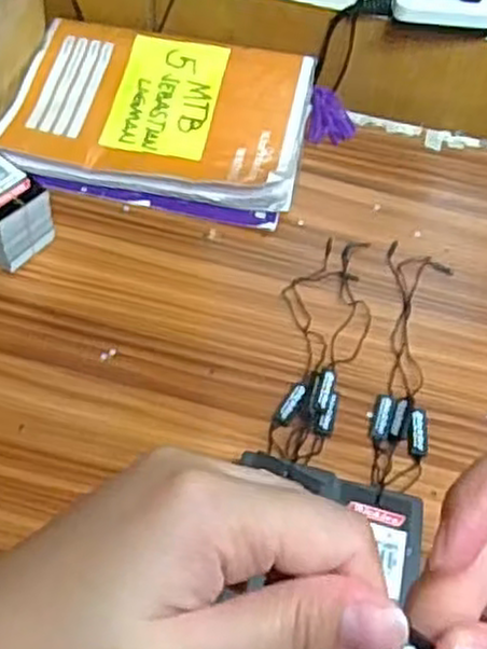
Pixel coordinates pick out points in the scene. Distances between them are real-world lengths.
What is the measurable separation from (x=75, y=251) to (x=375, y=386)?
0.205 m

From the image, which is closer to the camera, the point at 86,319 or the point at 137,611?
the point at 137,611

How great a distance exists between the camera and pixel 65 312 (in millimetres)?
478

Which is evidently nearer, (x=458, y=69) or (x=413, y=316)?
(x=413, y=316)

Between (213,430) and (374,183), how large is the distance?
0.220m

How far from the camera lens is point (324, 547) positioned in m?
0.189

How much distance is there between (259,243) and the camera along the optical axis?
519mm

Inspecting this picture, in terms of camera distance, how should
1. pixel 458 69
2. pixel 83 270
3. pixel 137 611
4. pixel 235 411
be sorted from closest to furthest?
pixel 137 611
pixel 235 411
pixel 83 270
pixel 458 69

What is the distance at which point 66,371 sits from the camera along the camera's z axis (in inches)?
17.98

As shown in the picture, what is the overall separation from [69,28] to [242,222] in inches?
8.40

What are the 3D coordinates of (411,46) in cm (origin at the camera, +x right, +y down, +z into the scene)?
(12.1, -20.0, 56.1)

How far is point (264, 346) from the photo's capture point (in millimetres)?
477

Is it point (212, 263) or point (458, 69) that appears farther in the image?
point (458, 69)

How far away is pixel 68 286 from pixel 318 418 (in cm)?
17.4

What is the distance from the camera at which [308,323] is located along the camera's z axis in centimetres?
48.6

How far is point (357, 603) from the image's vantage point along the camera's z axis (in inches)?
7.29

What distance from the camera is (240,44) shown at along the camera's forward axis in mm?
585

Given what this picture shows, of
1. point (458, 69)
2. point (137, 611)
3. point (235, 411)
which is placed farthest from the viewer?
point (458, 69)

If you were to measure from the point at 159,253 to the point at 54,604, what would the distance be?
1.156ft

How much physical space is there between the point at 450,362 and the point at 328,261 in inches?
3.97

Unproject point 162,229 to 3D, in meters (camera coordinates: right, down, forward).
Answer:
(-0.054, -0.063, 0.523)

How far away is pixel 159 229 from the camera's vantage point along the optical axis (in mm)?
523

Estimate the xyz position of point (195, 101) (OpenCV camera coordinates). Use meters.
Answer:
(-0.035, -0.161, 0.564)
